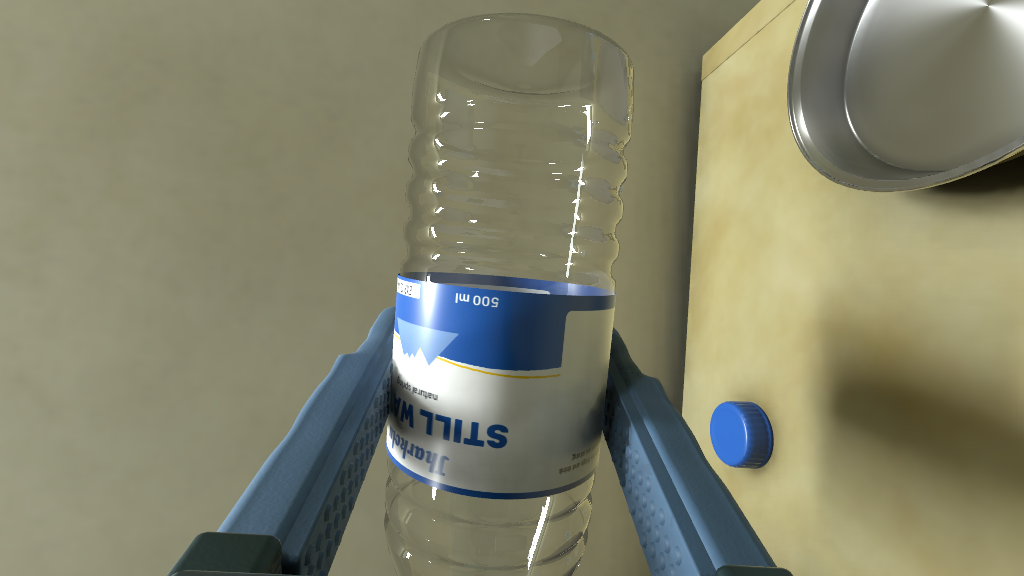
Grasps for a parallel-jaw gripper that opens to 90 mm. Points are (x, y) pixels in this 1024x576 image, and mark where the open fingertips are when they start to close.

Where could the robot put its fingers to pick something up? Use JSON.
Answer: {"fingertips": [[741, 380], [751, 493]]}

